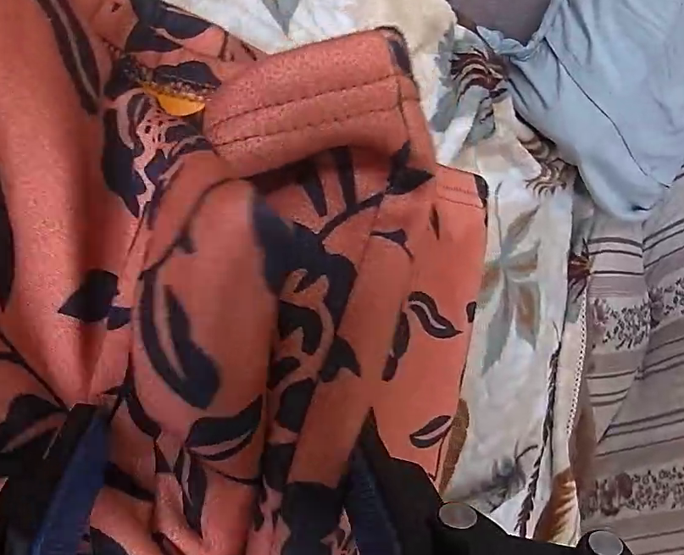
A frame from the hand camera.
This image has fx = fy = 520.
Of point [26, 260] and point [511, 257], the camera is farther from point [511, 257].
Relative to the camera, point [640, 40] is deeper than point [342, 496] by 274 mm.
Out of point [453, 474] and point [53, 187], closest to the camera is point [53, 187].
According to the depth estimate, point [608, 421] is 709 mm from the camera.
